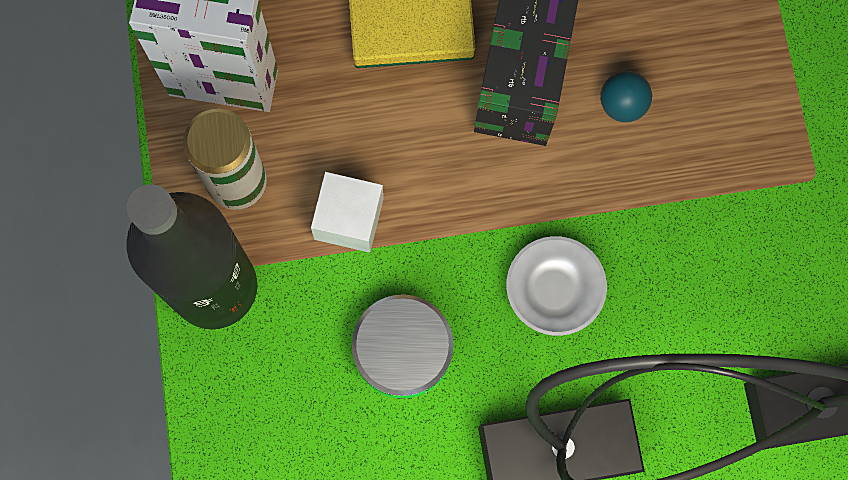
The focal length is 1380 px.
depth of the spot at 713,369 (centimeters) = 90.5
the bottle at 189,256 depth (centimeters) = 97.3
Euclidean the can at 225,158–the box at 209,50 (centimeters) = 8.6
range the spot at 320,221 to the bowl at 556,285 (centimeters) = 21.2
the box at 209,50 distance to camera (centimeters) = 108.3
camera-to-bowl at 556,285 distance (centimeters) = 119.4
